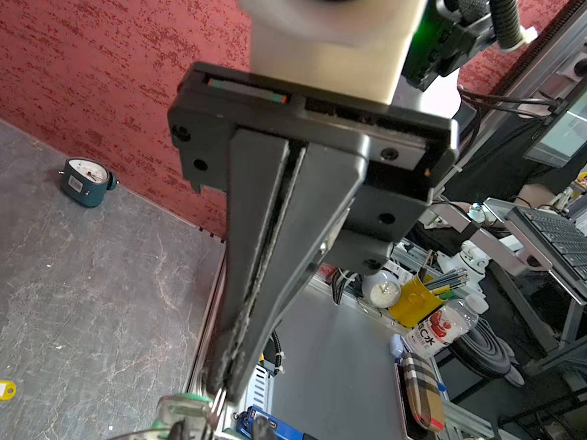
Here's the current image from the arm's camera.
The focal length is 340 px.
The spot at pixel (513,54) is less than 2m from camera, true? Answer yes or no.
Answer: Yes.
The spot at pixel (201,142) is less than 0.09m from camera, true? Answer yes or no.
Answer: No.
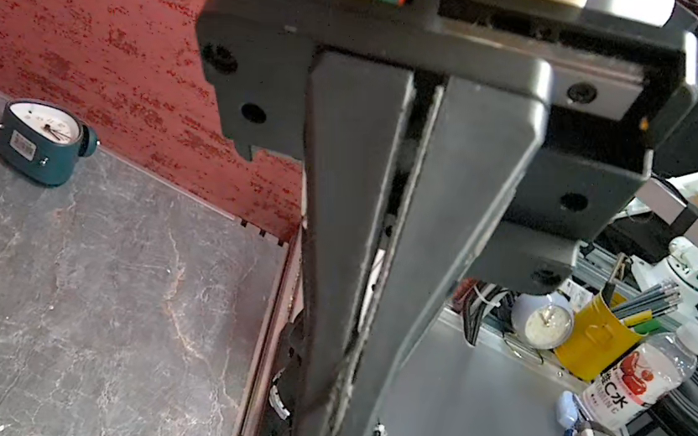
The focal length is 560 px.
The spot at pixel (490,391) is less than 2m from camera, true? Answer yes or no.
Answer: Yes.
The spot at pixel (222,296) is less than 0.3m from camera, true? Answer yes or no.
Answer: No.
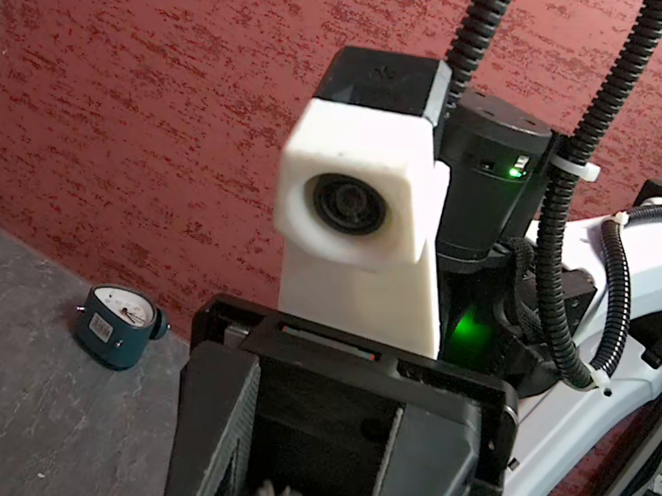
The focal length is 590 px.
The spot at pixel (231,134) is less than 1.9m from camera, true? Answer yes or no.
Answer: Yes.
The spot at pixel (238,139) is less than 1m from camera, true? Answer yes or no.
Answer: Yes.
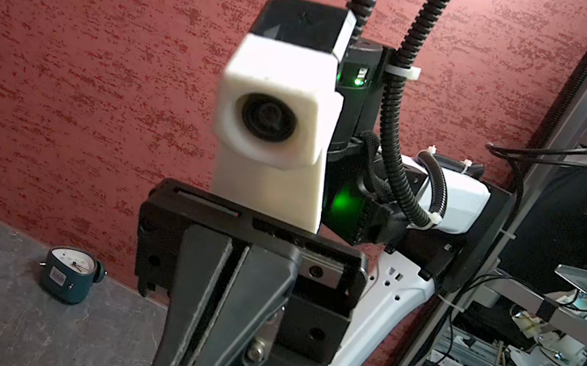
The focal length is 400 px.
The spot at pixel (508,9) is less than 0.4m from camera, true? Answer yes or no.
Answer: No.
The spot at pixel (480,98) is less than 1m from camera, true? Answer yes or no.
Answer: Yes.
